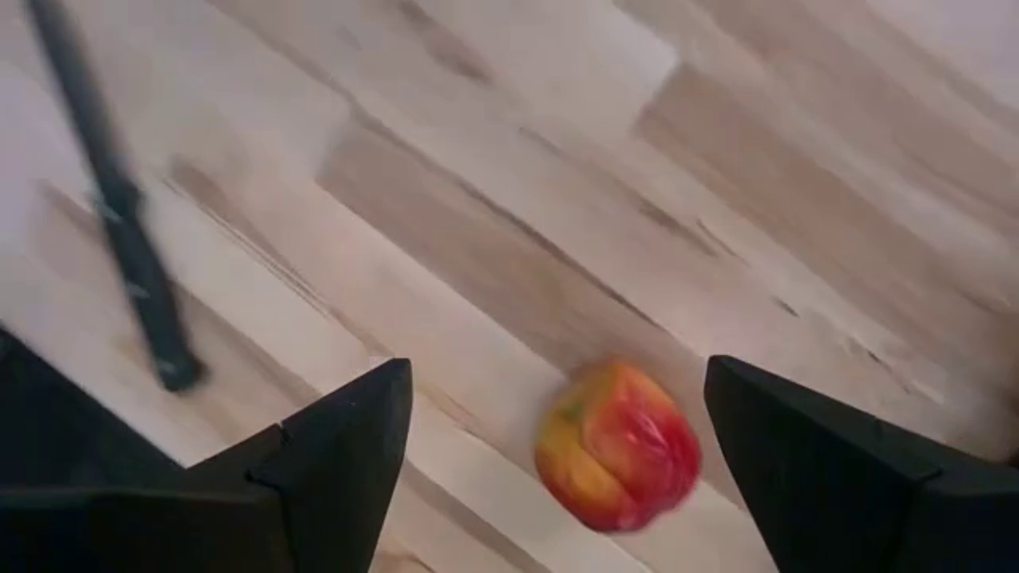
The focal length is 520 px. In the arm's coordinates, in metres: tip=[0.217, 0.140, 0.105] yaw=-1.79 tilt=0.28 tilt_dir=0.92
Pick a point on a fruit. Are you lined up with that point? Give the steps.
Fruit: at (616, 452)
Going straight down, the gripper lands at: (615, 265)
Gap right in the image ≈ 0.007 m
Gap up in the image ≈ -0.055 m
Image right, in the arm's axes = (cos(yaw), sin(yaw)) = (cos(-1.79), sin(-1.79)) = (-0.217, -0.976)
Image up, in the arm's axes = (-sin(yaw), cos(yaw)) = (0.976, -0.217)
Move = gap right * image right + gap up * image up = 0.007 * (-0.217, -0.976) + (-0.055) * (0.976, -0.217) = (-0.055, 0.005) m
Target = tip + move = (0.217, 0.140) + (-0.055, 0.005) = (0.162, 0.145) m
Length of the move = sqrt((-0.055)^2 + 0.005^2) = 0.055 m
Lined up (within 0.02 m)? 0.055 >= 0.02, so no
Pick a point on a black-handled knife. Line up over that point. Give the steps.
Black-handled knife: at (118, 198)
Going straight down, the gripper lands at: (615, 265)
Gap right in the image ≈ -0.237 m
Gap up in the image ≈ 0.026 m
Image right, in the arm's axes = (cos(yaw), sin(yaw)) = (cos(-1.79), sin(-1.79)) = (-0.217, -0.976)
Image up, in the arm's axes = (-sin(yaw), cos(yaw)) = (0.976, -0.217)
Move = gap right * image right + gap up * image up = -0.237 * (-0.217, -0.976) + 0.026 * (0.976, -0.217) = (0.077, 0.226) m
Target = tip + move = (0.217, 0.140) + (0.077, 0.226) = (0.294, 0.366) m
Length of the move = sqrt(0.077^2 + 0.226^2) = 0.239 m
Lined up before moving (within 0.02 m)? 0.239 >= 0.02, so no
